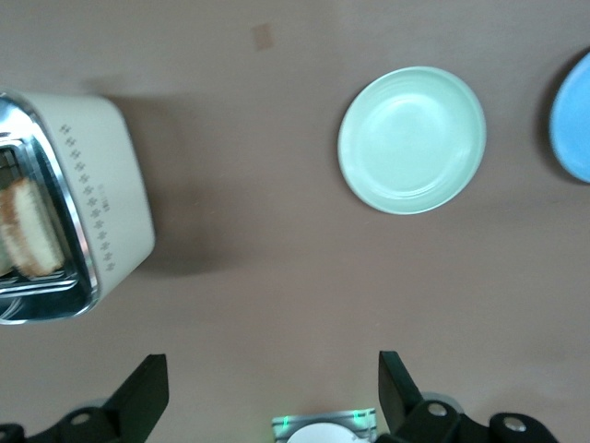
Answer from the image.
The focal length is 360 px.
In which direction and by how much should the end effector translate sideways to align with the mint-green plate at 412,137?
17.1 centimetres to the right.
lateral delta fingertips to the toaster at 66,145
23.0 centimetres to the left.
I'm aiming for the bread slice at 29,237: left or right from here?
Left.
